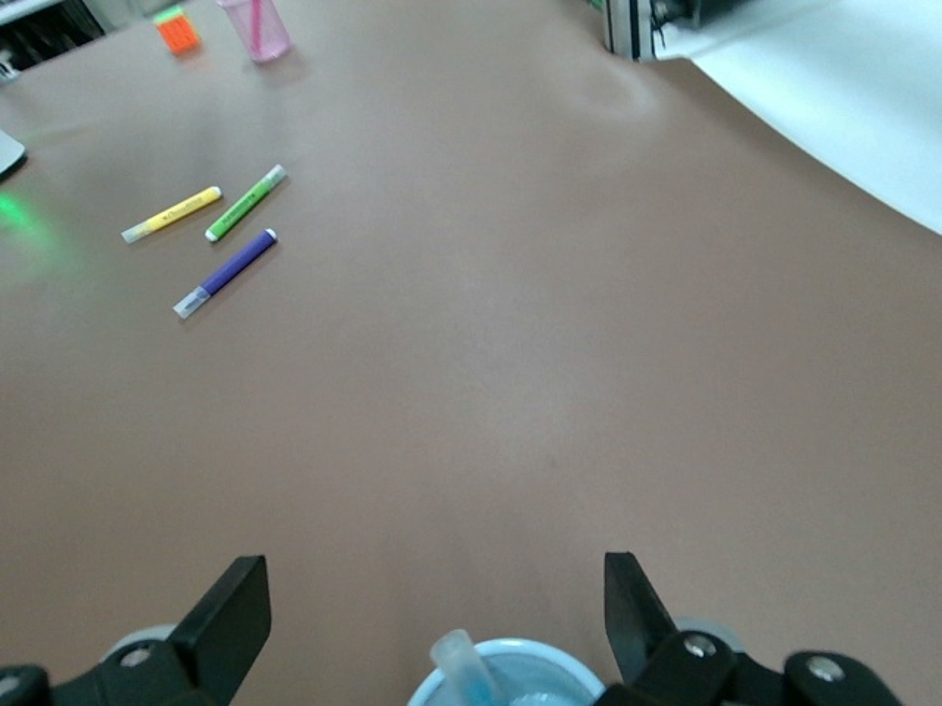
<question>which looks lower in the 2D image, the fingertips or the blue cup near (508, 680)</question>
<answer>The blue cup near (508, 680) is lower in the 2D image.</answer>
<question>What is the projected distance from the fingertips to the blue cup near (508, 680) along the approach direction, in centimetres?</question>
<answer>About 7.0 centimetres along the axis.</answer>
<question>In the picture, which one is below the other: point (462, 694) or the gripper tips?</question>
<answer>In the picture, point (462, 694) is below the gripper tips.</answer>
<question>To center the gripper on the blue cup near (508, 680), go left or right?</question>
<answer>Right for the blue cup near (508, 680).</answer>
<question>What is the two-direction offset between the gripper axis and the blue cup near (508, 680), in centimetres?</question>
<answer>Go 2.6 centimetres right and 8.9 centimetres down.</answer>
